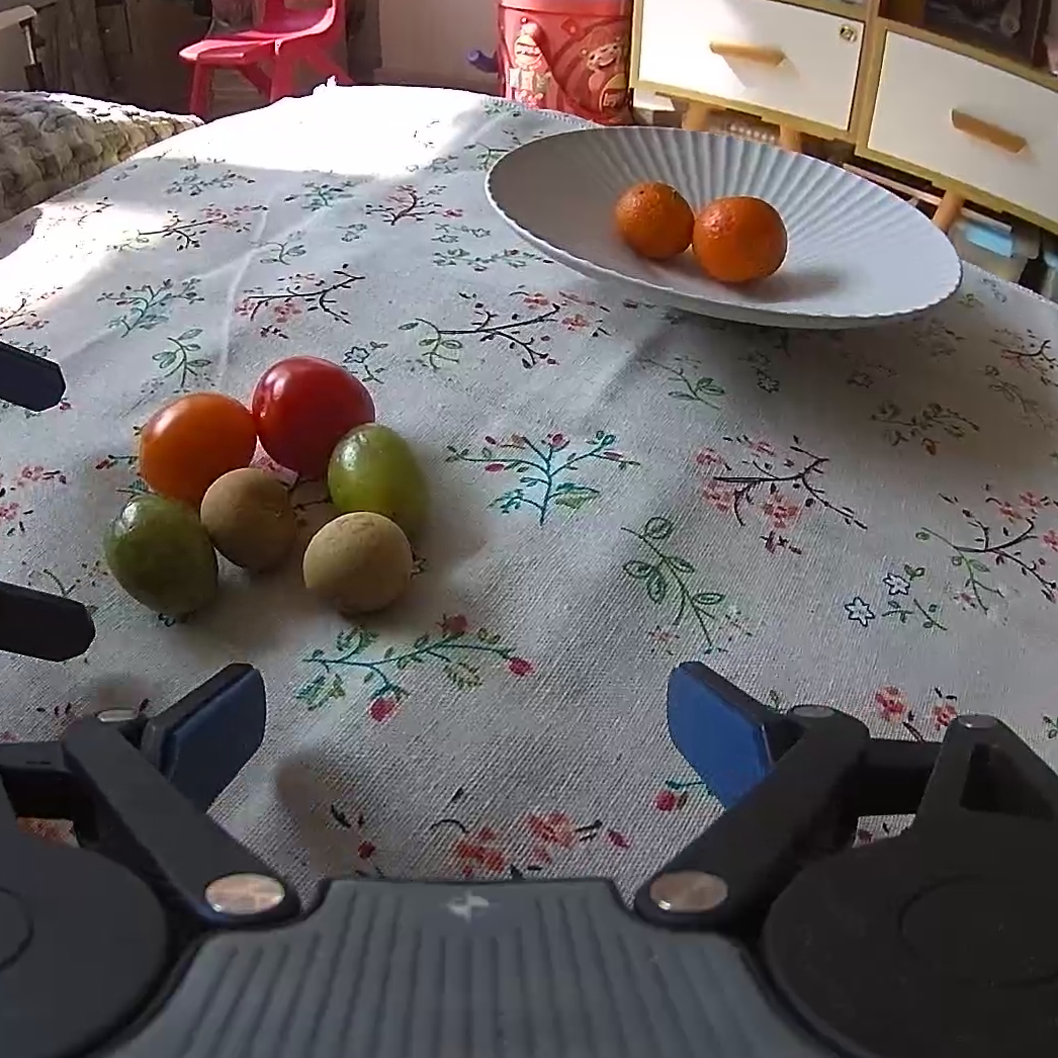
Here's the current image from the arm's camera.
Input: Between the white ribbed plate and the tan round fruit at <356, 562>, which is nearer the lens?
Output: tan round fruit
Input: Can you estimate how wide the tan round fruit at <356, 562> actually is? [metres]
Output: 0.025
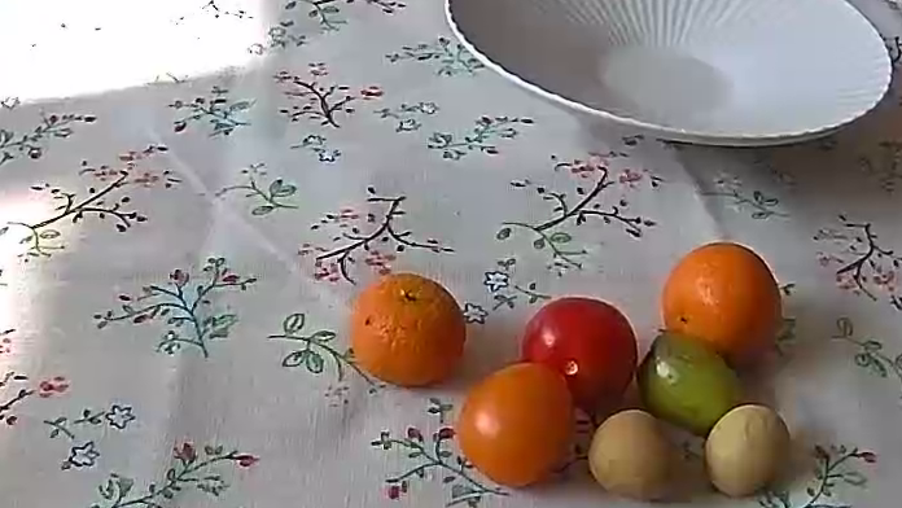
Input: Can you estimate how wide the orange tomato at <516, 429> actually is? [metres]
Output: 0.034
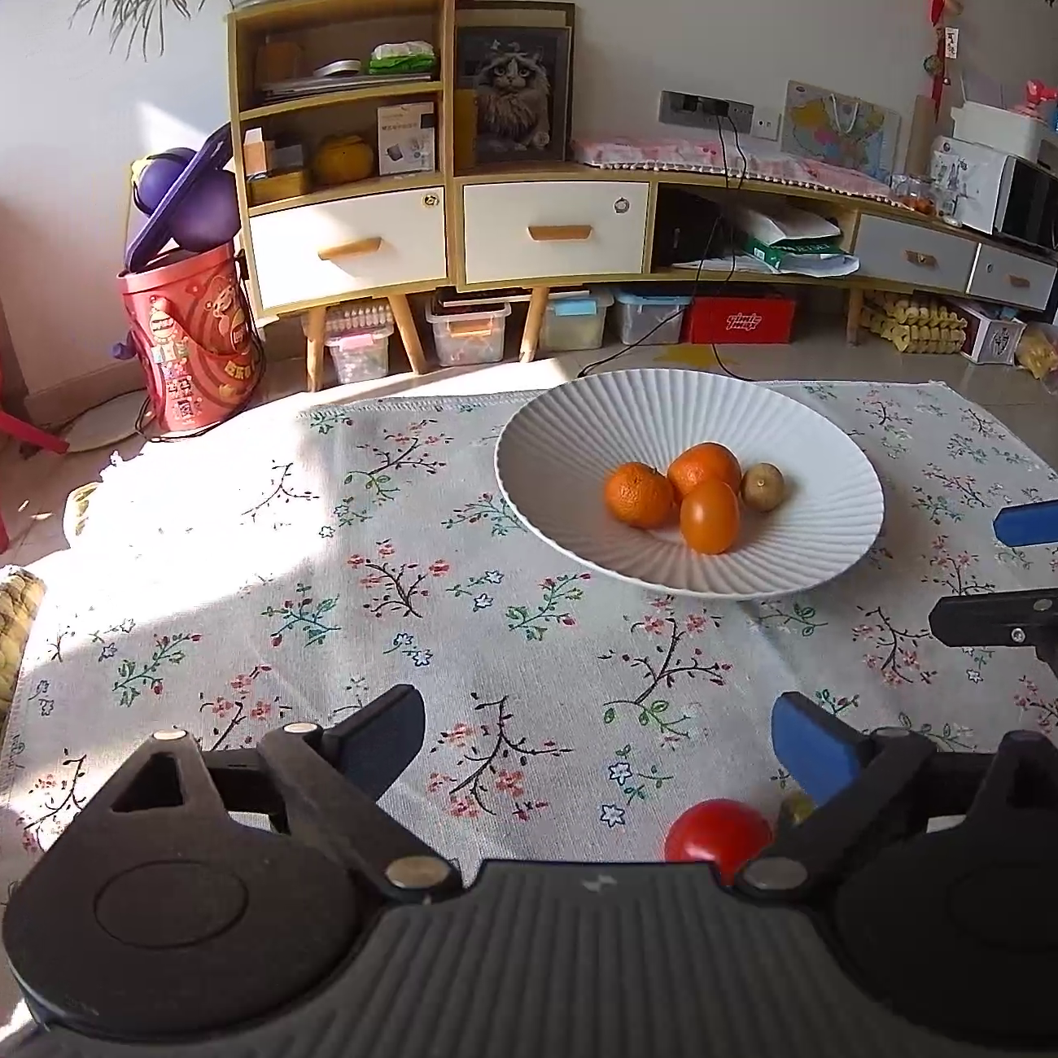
Input: Can you estimate how wide the tomato at <709, 512> actually is? [metres]
Output: 0.030
